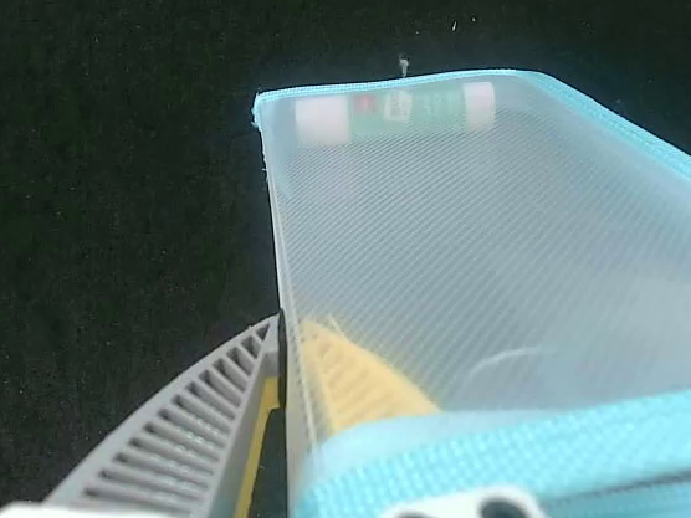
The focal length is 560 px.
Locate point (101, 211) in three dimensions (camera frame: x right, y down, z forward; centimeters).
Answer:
(-9.9, -1.9, 22.8)

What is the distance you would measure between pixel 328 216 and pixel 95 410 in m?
0.124

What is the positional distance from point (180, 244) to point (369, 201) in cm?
7.9

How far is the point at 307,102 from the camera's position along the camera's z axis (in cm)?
23.1

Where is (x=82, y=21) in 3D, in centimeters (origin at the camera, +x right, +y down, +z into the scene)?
(-10.4, -9.4, 22.4)

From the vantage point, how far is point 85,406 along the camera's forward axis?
0.759 feet

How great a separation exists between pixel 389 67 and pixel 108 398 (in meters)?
0.177

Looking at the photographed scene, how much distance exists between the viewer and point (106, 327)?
23.0 centimetres

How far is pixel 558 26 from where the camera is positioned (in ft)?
0.759

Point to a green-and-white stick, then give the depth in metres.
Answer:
(394, 104), 0.236 metres

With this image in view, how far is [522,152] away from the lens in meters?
0.234

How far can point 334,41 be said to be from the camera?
22.8 centimetres

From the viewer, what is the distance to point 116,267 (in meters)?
0.229

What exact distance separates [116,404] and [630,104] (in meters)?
0.244

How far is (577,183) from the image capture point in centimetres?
22.5
